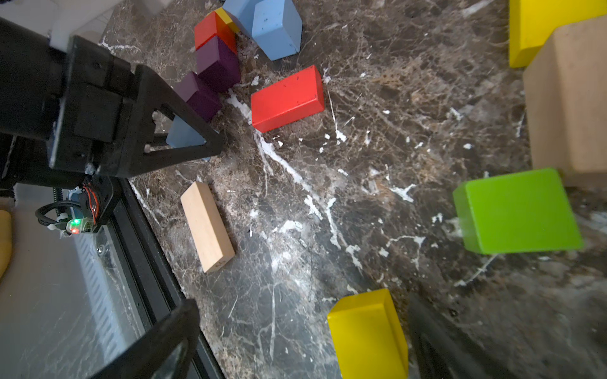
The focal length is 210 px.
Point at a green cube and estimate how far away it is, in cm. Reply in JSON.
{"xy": [515, 210], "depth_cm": 8.5}
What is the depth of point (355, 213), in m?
0.143
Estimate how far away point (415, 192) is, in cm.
12.9
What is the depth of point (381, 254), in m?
0.132
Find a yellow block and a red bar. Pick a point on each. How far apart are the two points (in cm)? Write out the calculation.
Yellow block: pixel (368, 334), depth ~ 10.1 cm
Red bar: pixel (285, 98), depth ~ 16.6 cm
Difference in the image plane ~ 13.8 cm
Depth difference = 16.6 - 10.1 = 6.5 cm
Distance = sqrt(difference in the image plane**2 + depth difference**2) = sqrt(13.8**2 + 6.5**2) = 15.3 cm
